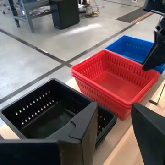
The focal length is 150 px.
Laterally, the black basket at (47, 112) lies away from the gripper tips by 0.125 m to the left.
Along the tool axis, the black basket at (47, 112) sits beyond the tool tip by 0.167 m.
